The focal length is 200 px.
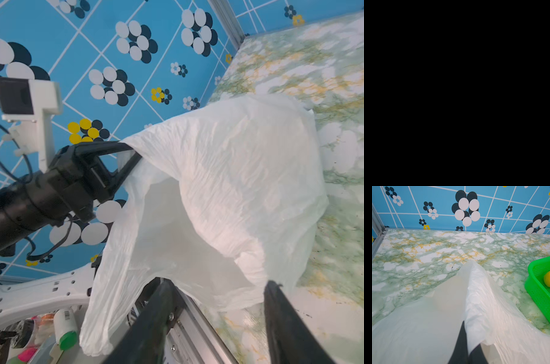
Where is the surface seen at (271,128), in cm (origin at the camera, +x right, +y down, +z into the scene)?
(13.0, -7.3, 27.4)

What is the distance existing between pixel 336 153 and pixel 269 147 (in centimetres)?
16.2

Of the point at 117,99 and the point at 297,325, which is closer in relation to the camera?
the point at 297,325

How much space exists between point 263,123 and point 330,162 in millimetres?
162

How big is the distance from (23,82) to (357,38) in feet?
1.909

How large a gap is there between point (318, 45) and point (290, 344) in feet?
1.978

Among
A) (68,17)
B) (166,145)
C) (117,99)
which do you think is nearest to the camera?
(166,145)

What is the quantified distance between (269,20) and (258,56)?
5.15 inches

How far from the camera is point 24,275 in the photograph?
67.9cm

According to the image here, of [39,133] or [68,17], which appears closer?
[39,133]

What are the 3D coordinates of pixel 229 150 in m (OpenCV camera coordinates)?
(0.064, -0.039, 0.257)

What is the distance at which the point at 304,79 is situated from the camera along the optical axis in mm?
430

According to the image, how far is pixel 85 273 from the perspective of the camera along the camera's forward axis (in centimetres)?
42.2

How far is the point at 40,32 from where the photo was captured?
51.8cm

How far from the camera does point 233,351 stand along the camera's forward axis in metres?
0.329

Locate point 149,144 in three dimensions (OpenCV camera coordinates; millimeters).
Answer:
(-38, -46, 266)

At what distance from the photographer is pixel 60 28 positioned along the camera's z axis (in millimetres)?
529

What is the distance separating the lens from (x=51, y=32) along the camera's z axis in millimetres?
525

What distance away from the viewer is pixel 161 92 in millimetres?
685

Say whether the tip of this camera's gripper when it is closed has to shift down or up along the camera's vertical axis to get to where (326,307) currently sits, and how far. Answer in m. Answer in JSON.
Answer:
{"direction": "down", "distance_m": 0.118}

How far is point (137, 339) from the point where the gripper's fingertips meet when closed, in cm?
4.1

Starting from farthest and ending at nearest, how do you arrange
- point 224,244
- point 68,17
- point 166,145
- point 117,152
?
point 68,17
point 117,152
point 166,145
point 224,244

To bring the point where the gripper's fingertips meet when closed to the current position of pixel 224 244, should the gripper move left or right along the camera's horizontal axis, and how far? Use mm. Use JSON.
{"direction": "right", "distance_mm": 35}

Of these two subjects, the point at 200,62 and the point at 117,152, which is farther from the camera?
the point at 200,62

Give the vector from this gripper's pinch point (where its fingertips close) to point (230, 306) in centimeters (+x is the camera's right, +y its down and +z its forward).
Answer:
(6.3, 13.7, 22.3)

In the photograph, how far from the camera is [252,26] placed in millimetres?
661

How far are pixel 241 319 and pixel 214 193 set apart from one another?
23.4cm
